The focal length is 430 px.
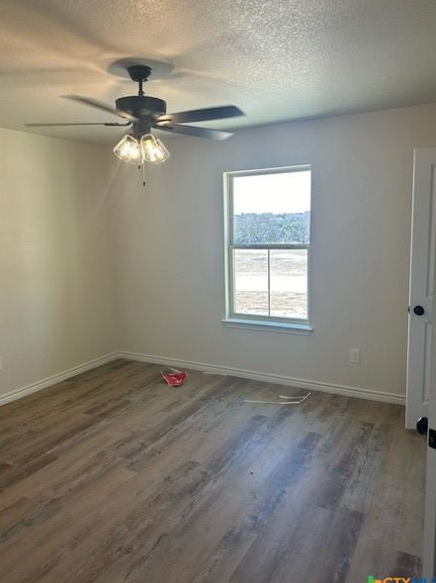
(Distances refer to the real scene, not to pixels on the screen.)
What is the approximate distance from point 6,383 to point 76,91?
8.63 ft

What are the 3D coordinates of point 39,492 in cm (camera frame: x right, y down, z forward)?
(-106, 119, 253)

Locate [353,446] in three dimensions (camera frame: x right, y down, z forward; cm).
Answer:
(95, 109, 299)

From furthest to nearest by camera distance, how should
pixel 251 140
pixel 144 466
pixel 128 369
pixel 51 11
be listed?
pixel 128 369
pixel 251 140
pixel 144 466
pixel 51 11

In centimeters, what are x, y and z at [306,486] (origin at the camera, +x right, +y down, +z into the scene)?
(53, 116, 255)

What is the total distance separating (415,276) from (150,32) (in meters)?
2.32

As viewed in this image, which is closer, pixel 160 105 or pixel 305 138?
pixel 160 105

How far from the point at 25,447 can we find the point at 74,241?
2.22 metres

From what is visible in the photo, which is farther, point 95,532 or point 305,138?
point 305,138

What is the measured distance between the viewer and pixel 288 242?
4048mm

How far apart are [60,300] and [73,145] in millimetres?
1615

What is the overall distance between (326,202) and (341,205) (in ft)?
0.44

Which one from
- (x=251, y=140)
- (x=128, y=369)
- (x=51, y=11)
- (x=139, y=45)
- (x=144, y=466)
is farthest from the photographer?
(x=128, y=369)

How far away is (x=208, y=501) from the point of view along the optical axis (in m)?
2.43

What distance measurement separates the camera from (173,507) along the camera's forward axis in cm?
238

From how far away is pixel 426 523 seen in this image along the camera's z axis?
48.5 inches

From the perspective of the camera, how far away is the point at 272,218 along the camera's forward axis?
13.5 ft

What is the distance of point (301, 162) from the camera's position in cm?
382

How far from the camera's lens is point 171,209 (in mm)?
4508

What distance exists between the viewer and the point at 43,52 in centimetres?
214

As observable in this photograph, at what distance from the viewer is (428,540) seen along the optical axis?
123 cm

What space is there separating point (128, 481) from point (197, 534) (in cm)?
65

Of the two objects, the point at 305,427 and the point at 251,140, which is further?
the point at 251,140
